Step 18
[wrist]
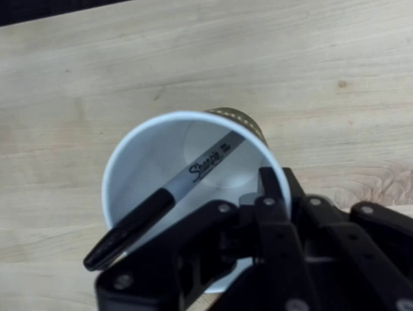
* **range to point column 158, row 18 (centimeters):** 24.9
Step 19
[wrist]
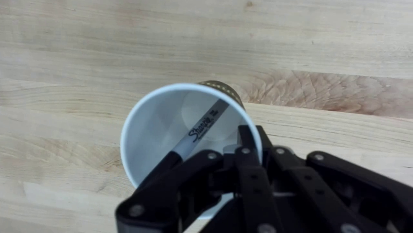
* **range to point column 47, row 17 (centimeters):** 29.8
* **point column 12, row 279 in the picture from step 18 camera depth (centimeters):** 37.7
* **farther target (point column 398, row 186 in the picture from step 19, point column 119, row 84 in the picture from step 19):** point column 119, row 84 in the picture from step 19
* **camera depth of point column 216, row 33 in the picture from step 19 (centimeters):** 26.8
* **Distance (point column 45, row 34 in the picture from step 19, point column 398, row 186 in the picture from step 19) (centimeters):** 38.0
